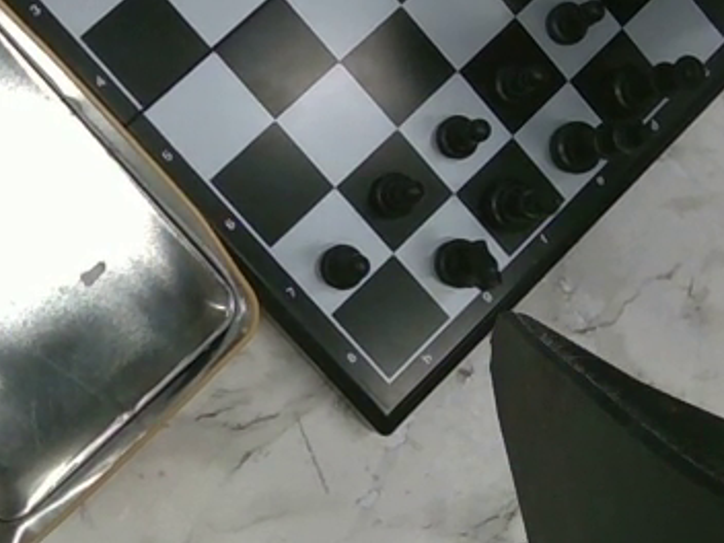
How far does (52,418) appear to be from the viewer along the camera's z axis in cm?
29.9

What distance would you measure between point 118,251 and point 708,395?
0.24m

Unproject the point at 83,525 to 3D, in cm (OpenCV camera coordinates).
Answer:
(-9.7, 8.8, 30.6)

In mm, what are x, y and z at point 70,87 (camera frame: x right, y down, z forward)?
(-95, -60, 279)

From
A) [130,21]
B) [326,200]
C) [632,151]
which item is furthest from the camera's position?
[632,151]

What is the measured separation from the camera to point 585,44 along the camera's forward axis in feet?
1.12

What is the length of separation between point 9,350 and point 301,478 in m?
0.11

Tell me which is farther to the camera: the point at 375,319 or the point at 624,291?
the point at 624,291

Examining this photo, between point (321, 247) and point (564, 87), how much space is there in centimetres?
11.2

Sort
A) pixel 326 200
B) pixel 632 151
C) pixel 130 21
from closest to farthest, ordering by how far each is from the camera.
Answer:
pixel 130 21 → pixel 326 200 → pixel 632 151

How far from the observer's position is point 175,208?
29.6 cm

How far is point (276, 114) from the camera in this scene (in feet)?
1.01

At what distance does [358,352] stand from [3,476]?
0.423 feet

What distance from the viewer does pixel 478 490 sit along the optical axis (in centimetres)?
35.1

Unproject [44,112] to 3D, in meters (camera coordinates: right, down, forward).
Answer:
(-0.109, -0.055, 0.295)

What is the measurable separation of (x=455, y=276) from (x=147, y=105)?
12.3cm

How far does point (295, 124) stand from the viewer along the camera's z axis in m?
0.31

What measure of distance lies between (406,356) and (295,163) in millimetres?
79

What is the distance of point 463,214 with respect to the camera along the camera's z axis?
0.33 meters

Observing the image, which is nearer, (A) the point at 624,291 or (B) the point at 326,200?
(B) the point at 326,200

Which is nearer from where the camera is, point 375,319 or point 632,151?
point 375,319

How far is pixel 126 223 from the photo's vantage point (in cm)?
30.5

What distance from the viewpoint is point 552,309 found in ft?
1.18
